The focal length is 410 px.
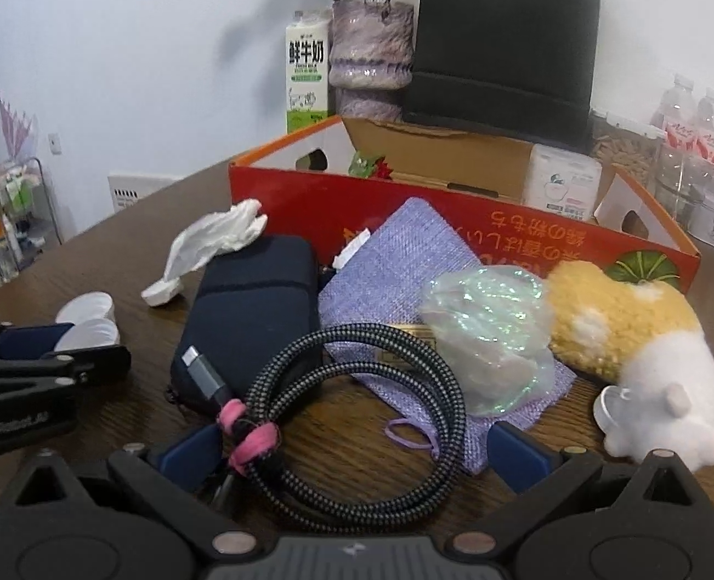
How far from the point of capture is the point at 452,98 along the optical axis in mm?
534

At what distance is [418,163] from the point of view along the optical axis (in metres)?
0.459

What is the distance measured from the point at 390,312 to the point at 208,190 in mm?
329

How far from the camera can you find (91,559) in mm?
40

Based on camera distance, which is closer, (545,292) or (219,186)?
(545,292)

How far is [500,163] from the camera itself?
0.425 m

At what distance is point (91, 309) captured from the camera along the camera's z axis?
0.221m

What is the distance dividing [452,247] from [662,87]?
580 mm

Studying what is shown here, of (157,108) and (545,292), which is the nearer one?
(545,292)

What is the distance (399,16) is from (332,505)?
0.624m

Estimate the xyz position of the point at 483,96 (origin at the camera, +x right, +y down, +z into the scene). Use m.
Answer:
(0.177, -0.278, 0.514)

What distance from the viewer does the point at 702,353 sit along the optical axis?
14.1 cm

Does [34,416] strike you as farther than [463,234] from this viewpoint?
No

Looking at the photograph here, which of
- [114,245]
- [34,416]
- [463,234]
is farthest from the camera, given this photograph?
[114,245]

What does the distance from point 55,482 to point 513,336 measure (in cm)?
15.7

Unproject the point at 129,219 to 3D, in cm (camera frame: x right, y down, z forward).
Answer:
(-24.4, -8.1, 38.9)

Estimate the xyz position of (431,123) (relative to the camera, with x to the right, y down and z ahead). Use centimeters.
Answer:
(10.9, -24.9, 56.3)

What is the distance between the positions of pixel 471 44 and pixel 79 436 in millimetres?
608

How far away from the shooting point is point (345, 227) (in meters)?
0.270

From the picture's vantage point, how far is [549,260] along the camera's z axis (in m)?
0.234

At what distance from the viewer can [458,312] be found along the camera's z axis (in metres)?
0.161

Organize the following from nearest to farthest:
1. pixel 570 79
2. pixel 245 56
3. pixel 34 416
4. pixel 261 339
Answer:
pixel 34 416, pixel 261 339, pixel 570 79, pixel 245 56

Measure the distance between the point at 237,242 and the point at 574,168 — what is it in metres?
0.282
